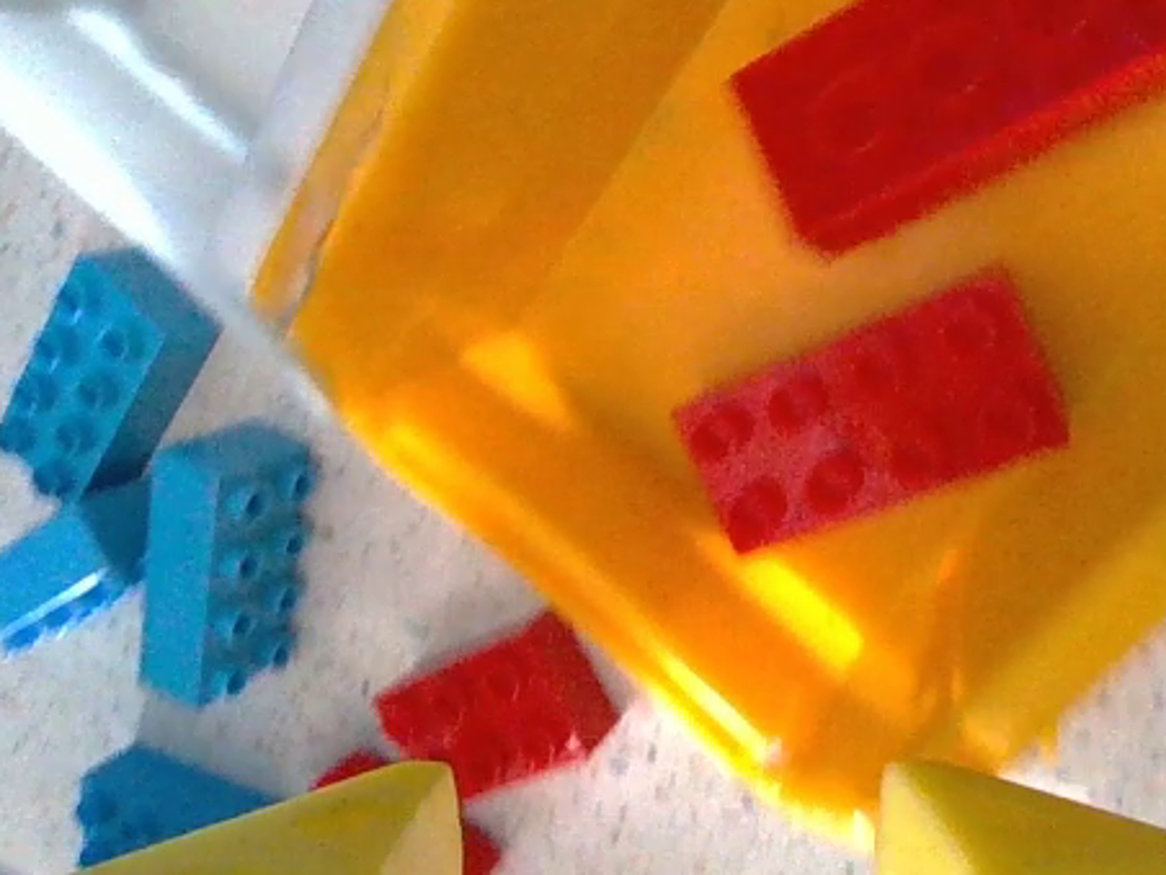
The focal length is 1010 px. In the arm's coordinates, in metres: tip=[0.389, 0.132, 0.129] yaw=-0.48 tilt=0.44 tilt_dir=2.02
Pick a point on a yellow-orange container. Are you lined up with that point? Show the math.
Yellow-orange container: pixel (571, 194)
Spot straight below the gripper: (853, 526)
Offset right in the picture ≈ -0.057 m
Offset up in the picture ≈ 0.059 m
Picture right, in the arm's axes = (cos(yaw), sin(yaw)) = (cos(-0.48), sin(-0.48)) = (0.887, -0.462)
Picture up, in the arm's axes = (-sin(yaw), cos(yaw)) = (0.462, 0.887)
Move = offset right × picture right + offset up × picture up = -0.057 × (0.887, -0.462) + 0.059 × (0.462, 0.887) = (-0.023, 0.079) m
Goal = tip + move = (0.389, 0.132) + (-0.023, 0.079) = (0.366, 0.211) m
Length of the move = √((-0.023)² + 0.079²) = 0.082 m
Lined up (within 0.02 m)? 0.082 ≥ 0.02, so no
